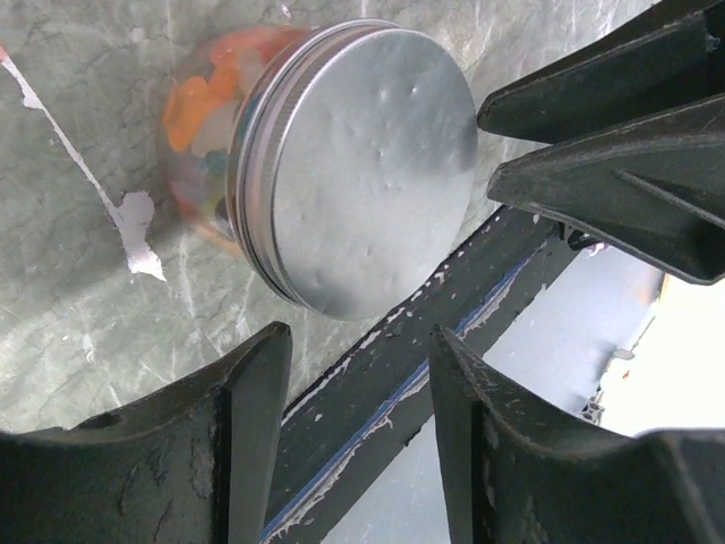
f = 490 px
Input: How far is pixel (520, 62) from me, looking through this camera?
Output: Pixel (520, 62) sits about 27.8 centimetres away.
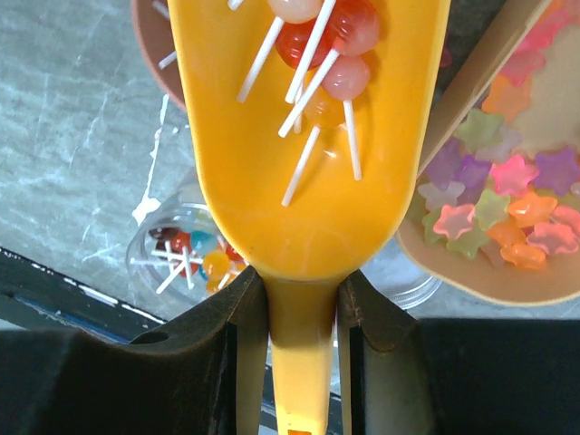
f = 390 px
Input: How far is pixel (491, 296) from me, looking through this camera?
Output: Pixel (491, 296) sits about 18.6 centimetres away.
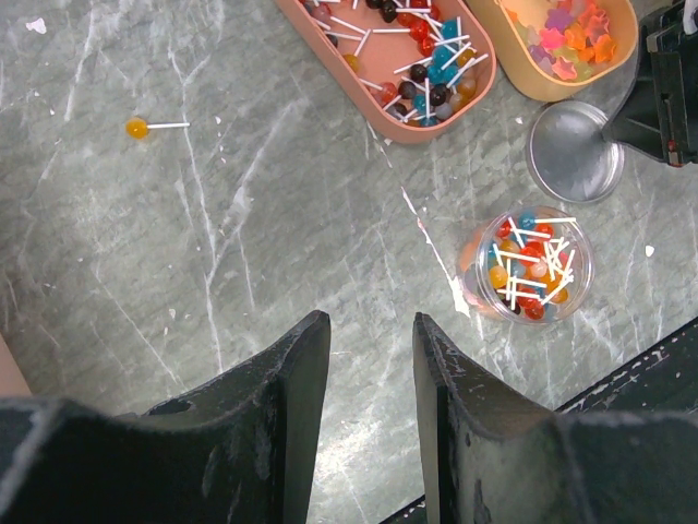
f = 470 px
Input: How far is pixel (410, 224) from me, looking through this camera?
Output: Pixel (410, 224) sits about 36.6 centimetres away.
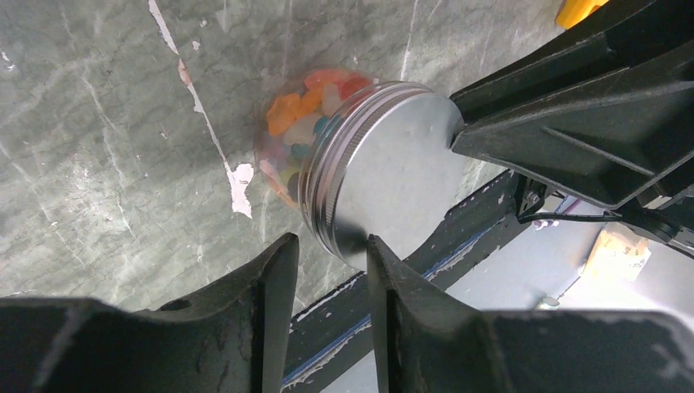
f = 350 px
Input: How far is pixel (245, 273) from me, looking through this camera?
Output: Pixel (245, 273) sits about 9.8 centimetres away.
